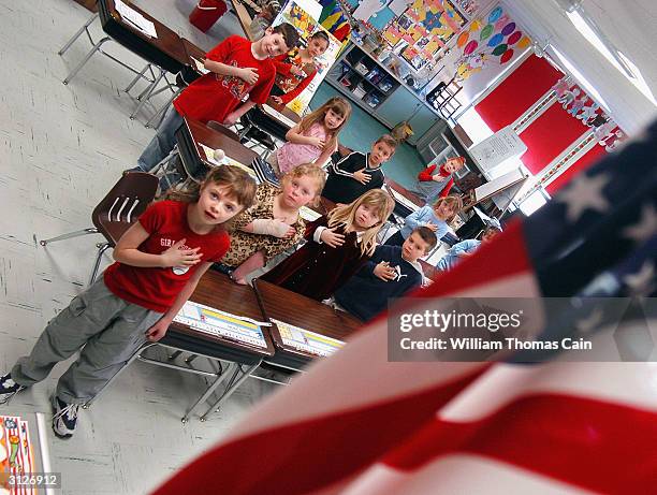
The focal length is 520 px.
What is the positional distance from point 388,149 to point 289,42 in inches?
54.2

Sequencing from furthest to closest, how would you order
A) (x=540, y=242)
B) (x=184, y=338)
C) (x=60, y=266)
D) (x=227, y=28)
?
(x=227, y=28)
(x=60, y=266)
(x=184, y=338)
(x=540, y=242)

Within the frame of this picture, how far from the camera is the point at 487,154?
11.6 metres

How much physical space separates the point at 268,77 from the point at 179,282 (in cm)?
274

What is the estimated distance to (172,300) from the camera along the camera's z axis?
2512 mm

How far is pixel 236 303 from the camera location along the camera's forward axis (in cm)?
312

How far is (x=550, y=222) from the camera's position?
1.79 feet

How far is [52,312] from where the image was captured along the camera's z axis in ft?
10.8

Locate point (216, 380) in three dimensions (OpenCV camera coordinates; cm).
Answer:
(-70, 83, 328)

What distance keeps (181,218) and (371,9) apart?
10.1 meters

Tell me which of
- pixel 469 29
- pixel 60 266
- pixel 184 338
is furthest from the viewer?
pixel 469 29

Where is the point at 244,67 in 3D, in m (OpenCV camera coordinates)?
(-0.71, -1.52, 4.43)

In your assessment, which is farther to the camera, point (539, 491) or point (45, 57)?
point (45, 57)

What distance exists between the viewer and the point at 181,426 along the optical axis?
3.34 meters

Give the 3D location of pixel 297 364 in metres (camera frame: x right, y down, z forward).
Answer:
(-0.18, 0.69, 3.09)

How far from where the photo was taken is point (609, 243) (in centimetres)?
52

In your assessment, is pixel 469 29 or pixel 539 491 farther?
pixel 469 29

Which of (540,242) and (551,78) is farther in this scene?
(551,78)

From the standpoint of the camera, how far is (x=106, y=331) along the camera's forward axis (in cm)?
255

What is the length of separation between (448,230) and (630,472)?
240 inches

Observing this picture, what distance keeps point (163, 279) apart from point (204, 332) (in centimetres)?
42

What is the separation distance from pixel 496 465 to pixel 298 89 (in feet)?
23.2

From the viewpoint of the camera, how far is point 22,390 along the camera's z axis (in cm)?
280
